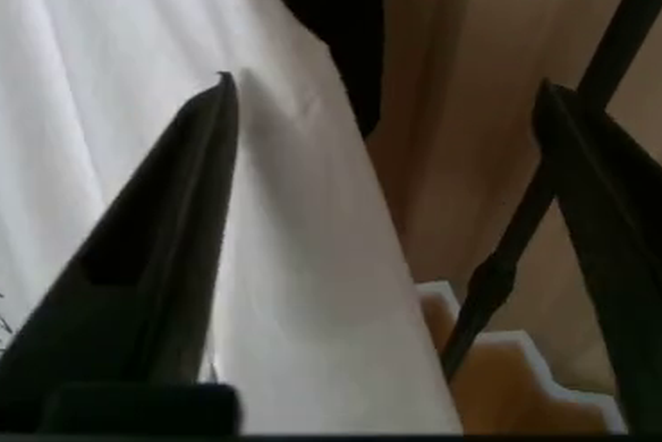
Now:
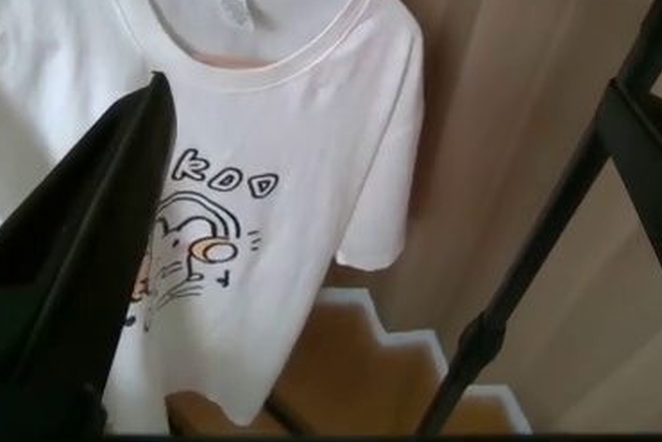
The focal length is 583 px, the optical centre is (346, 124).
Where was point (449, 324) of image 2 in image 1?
[465, 273]
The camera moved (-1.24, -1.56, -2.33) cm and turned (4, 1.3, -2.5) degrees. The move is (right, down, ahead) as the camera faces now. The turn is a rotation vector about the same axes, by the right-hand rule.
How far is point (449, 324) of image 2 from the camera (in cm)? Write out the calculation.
Same point in image 1: (465, 273)
Lens distortion: small
Corrected for the turn = (465, 273) rotated by (-4, -1.3, 2.5) degrees = (446, 321)
Shift in x = 446 − 449 = -3 px, too small to triangulate
Estimated depth ≈ 121.7 cm
